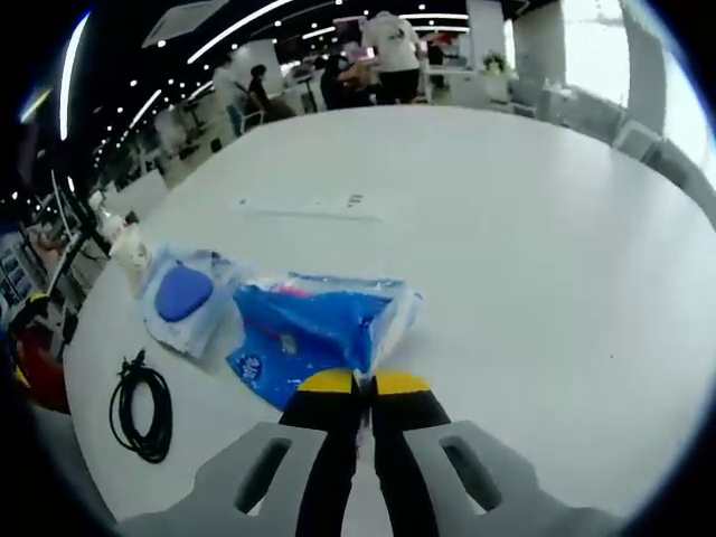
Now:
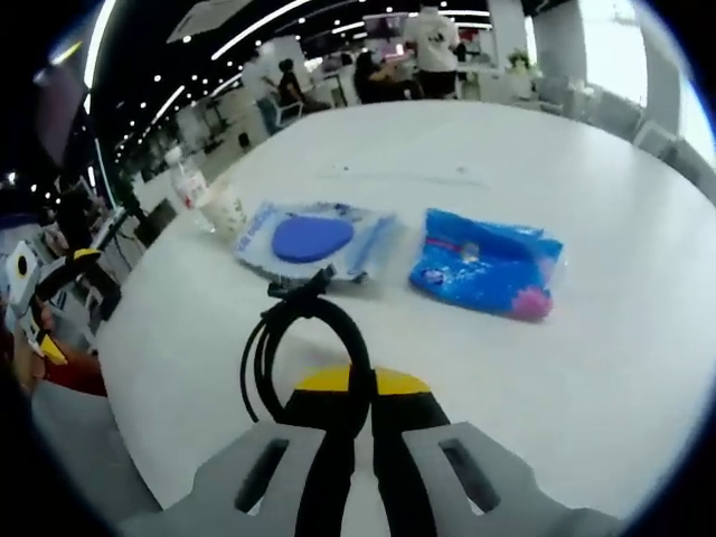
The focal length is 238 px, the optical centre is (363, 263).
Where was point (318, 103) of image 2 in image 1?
[285, 109]
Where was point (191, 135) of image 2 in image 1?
[168, 140]
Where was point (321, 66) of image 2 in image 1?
[293, 71]
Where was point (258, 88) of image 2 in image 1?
[228, 95]
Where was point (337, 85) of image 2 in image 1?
[306, 90]
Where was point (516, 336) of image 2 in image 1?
hidden
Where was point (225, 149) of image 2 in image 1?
[198, 155]
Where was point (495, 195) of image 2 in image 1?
[383, 236]
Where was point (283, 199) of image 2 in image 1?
[183, 240]
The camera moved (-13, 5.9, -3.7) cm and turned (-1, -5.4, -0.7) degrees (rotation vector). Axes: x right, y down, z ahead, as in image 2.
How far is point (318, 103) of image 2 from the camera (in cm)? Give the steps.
Same point in image 1: (285, 109)
Lens distortion: too large to triangulate
Depth ≈ 257.2 cm
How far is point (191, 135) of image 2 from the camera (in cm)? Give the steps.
Same point in image 1: (168, 140)
Lens distortion: too large to triangulate
Depth ≈ 323.0 cm
